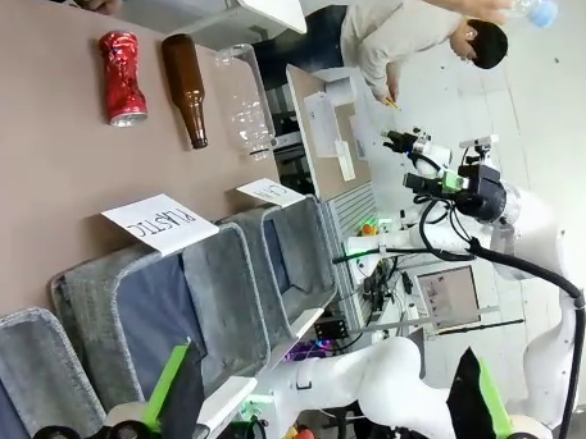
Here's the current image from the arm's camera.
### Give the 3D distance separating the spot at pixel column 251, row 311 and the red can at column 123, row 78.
That's roughly 0.383 meters.

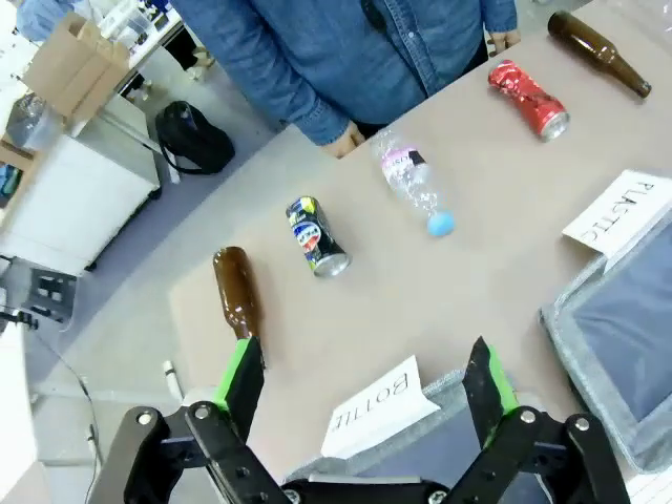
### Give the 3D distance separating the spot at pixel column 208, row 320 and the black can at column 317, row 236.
That's roughly 0.193 meters.

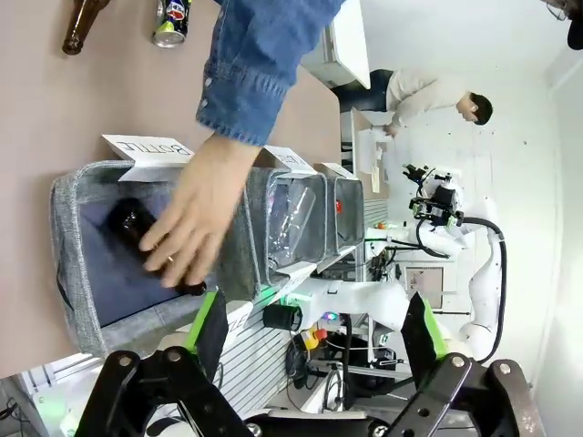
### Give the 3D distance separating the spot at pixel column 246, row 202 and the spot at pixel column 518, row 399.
That's roughly 0.537 meters.

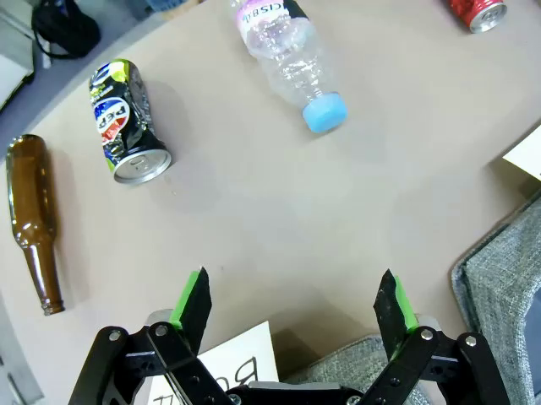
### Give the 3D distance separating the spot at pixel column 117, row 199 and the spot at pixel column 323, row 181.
That's roughly 0.157 meters.

